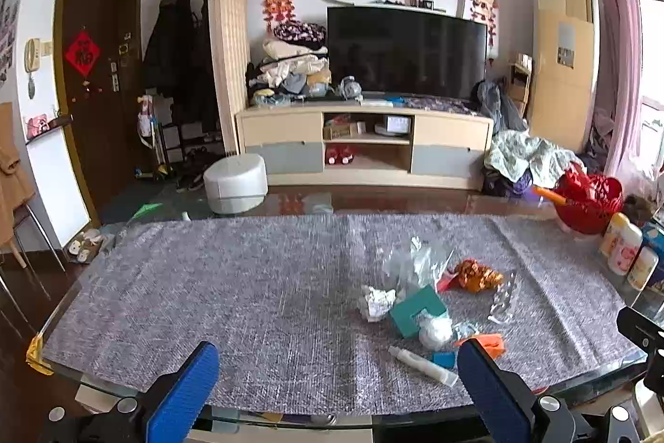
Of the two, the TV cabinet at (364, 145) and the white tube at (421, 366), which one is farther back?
The TV cabinet.
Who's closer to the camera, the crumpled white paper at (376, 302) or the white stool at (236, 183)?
The crumpled white paper.
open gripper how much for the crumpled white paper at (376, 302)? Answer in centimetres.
Approximately 4.0 cm.
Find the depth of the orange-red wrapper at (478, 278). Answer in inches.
Approximately 15.0 in.
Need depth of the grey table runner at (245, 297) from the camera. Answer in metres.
Approximately 0.395 m.
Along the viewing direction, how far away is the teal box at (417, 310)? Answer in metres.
Approximately 0.326 m.
